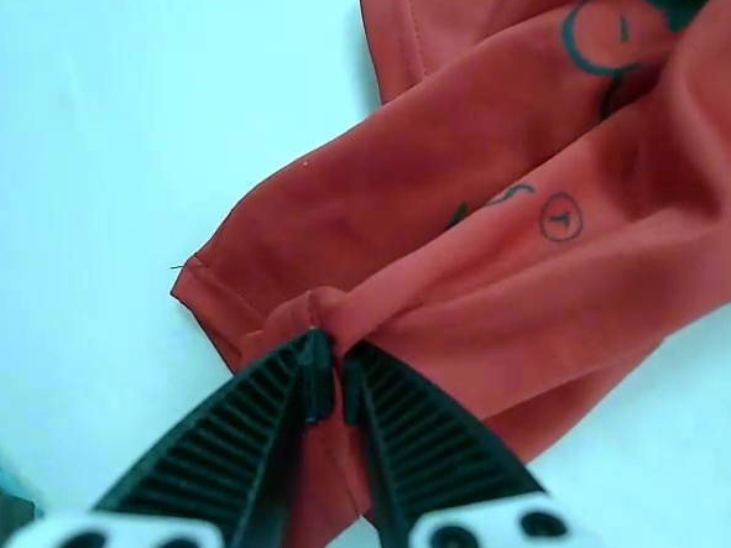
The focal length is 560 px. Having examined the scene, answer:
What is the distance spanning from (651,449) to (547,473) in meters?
0.029

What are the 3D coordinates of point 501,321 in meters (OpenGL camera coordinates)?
(0.035, -0.012, -0.143)

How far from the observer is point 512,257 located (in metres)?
0.149

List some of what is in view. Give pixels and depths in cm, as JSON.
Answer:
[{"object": "red shirt", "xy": [489, 246], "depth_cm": 14.7}]

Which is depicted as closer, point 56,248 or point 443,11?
point 443,11

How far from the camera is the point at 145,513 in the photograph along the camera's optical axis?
7.8cm

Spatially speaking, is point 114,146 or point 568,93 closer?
point 568,93

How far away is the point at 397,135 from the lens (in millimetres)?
174

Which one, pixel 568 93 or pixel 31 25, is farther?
pixel 31 25

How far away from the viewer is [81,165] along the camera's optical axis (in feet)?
0.921

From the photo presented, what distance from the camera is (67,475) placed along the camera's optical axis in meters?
0.255

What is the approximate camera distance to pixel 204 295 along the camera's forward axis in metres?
0.209

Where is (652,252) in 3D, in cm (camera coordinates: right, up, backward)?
(6.9, 0.5, -13.5)

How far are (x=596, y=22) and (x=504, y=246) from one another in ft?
0.234

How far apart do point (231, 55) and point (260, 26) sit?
0.058ft

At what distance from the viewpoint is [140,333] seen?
247 mm

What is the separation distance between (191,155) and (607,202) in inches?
6.90

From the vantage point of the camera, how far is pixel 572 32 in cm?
15.9
